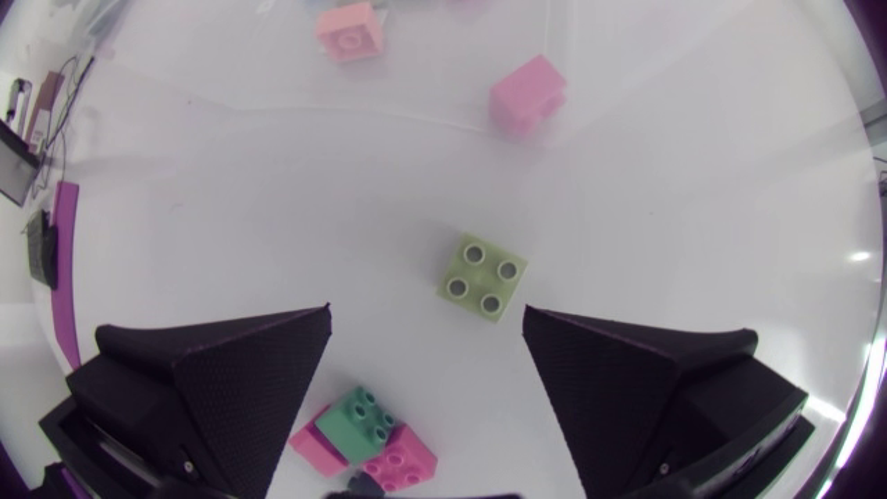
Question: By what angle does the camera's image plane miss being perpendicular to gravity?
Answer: 6°

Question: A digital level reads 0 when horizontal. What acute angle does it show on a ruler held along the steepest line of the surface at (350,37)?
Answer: 88°

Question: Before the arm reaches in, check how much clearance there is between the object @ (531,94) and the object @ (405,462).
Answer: 6.3 in

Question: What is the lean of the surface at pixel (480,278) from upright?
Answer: 85°

